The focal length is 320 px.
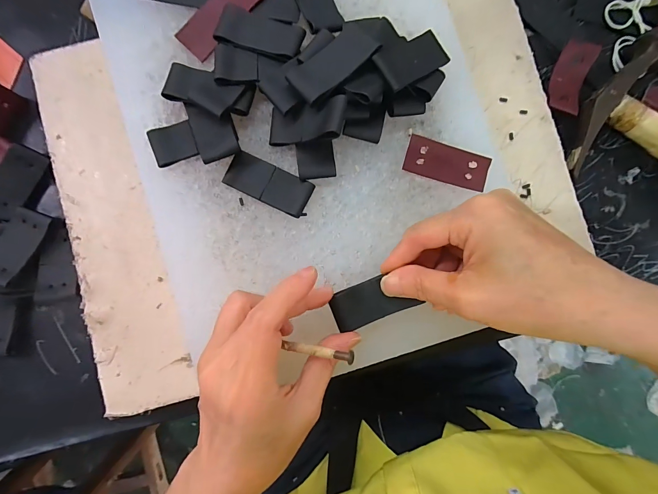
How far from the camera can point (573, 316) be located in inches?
5.70

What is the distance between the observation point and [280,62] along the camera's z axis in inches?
8.66

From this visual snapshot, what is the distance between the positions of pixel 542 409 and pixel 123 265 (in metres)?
1.236

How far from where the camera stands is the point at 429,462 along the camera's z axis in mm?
235

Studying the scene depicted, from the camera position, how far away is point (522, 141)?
0.253 meters

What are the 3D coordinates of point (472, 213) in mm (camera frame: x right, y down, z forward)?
(74, -17, 164)

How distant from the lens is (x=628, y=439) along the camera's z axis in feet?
3.339

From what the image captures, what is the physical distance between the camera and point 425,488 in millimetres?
216

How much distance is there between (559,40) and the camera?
0.281 metres

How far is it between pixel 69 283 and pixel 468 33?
38.0 cm

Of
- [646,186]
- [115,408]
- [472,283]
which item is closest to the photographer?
[472,283]

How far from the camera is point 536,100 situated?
25.7cm

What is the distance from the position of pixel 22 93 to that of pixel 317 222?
0.293 m

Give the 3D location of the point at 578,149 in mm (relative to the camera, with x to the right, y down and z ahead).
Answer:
(209, -82, 267)

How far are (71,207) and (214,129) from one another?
0.136m

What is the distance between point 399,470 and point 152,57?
35.8cm

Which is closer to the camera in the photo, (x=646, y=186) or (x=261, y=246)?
(x=261, y=246)

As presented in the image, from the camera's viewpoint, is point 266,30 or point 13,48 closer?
point 266,30

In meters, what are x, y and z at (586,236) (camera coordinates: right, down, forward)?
(0.201, -0.008, 0.249)

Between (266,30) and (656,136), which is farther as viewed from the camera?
(656,136)

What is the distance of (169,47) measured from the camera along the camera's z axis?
239 mm

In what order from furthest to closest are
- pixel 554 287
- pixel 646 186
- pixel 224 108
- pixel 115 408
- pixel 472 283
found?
pixel 646 186 > pixel 115 408 > pixel 224 108 > pixel 472 283 > pixel 554 287

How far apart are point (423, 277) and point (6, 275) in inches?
11.92
